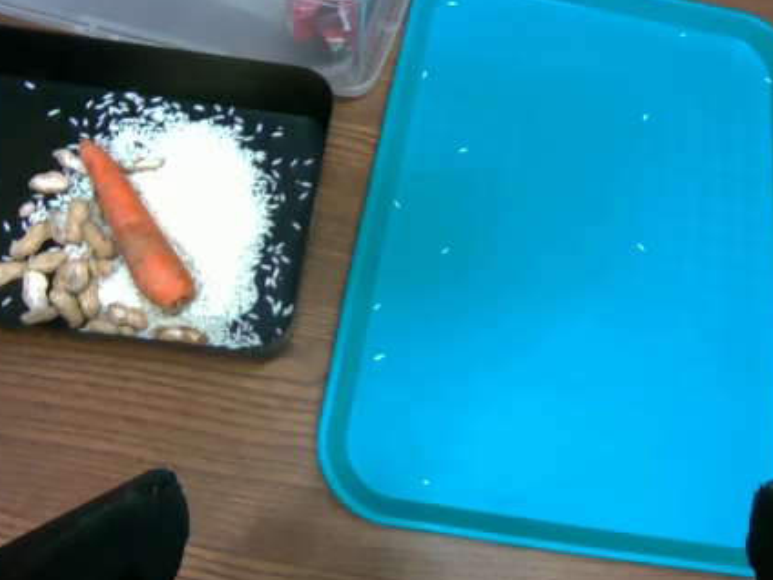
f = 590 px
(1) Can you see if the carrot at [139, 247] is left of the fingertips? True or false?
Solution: True
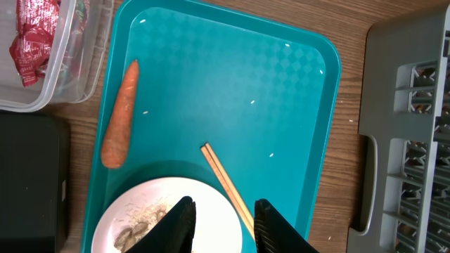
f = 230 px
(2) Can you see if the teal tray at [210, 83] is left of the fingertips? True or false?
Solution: True
